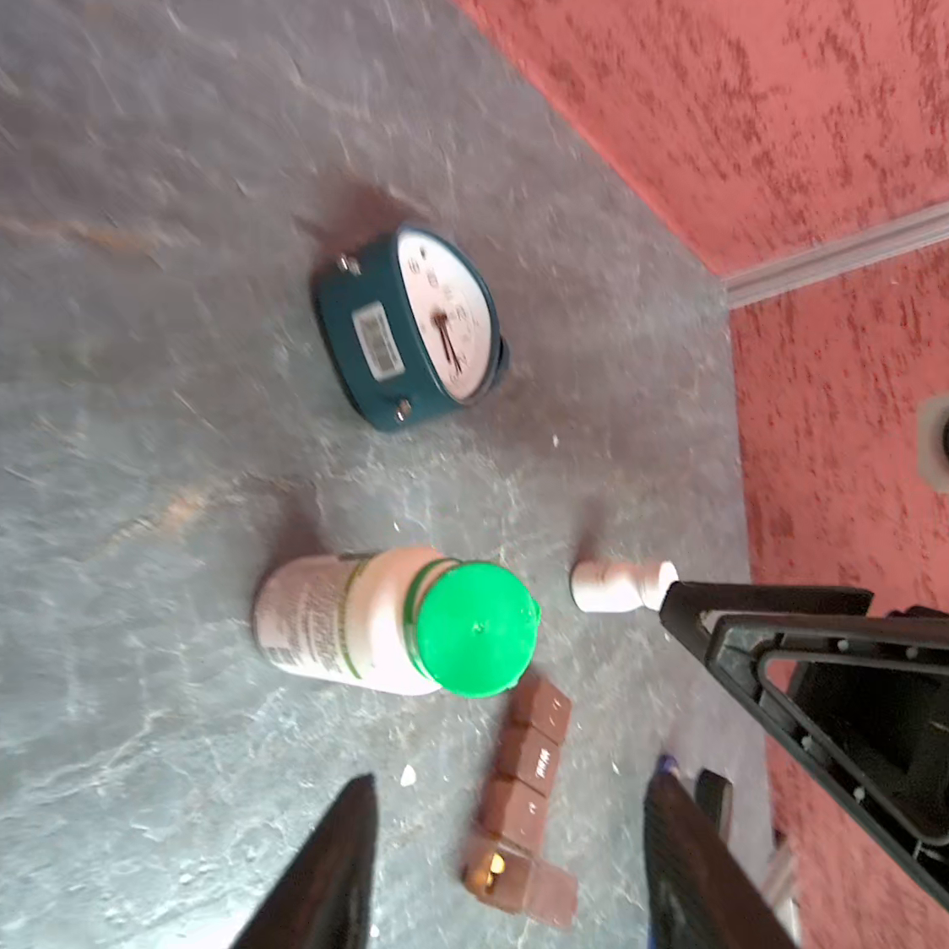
Input: Viewing this photo on a small screen that starts at the top and scrolls down, which of the white bottle near (408, 620) or the teal clock comes into view first?
Output: the teal clock
Input: With pixel x growing to the right, is the teal clock's x-coordinate larger or smaller than the gripper's in the camera image?
Output: smaller
Input: Treating the picture as a map oriented with north at the top, which is further south: the teal clock or the white bottle near (408, 620)?
Output: the white bottle
